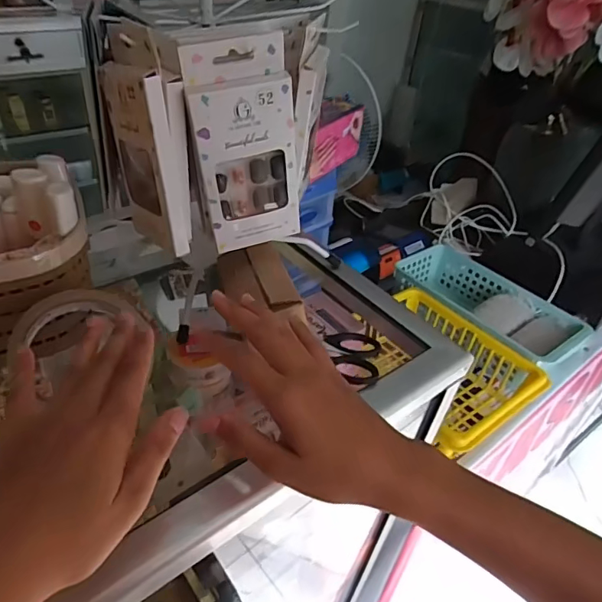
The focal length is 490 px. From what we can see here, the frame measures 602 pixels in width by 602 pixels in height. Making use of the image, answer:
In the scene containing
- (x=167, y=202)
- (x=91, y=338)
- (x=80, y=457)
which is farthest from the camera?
(x=167, y=202)

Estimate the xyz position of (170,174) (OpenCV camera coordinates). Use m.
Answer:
(-0.088, -0.085, 0.335)

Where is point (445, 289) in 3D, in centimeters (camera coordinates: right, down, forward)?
(26.8, -2.1, 92.5)

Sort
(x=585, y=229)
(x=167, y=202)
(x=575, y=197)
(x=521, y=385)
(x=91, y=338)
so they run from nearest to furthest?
(x=91, y=338) → (x=167, y=202) → (x=521, y=385) → (x=575, y=197) → (x=585, y=229)

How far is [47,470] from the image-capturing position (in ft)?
0.739

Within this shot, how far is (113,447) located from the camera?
24.4cm

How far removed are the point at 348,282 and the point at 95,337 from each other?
0.913ft

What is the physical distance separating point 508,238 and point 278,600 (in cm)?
102.2

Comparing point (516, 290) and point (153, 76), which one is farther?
point (516, 290)

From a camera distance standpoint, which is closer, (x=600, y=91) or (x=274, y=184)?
(x=274, y=184)

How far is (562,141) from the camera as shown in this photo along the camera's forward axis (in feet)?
3.424

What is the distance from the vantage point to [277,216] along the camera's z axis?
0.385 m

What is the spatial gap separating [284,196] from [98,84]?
0.487 feet

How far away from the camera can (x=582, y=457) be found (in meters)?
1.569

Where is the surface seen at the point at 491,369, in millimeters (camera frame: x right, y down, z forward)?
(289, 105, 754)

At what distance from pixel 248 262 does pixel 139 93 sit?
153 millimetres

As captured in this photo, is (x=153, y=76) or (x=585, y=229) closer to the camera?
(x=153, y=76)

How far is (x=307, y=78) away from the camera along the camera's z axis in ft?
1.196

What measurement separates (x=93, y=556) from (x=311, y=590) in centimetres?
117.2

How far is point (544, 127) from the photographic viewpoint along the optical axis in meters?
1.033

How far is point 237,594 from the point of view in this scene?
1149 millimetres

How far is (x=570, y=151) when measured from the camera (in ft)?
3.441

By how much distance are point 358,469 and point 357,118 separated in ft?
1.751
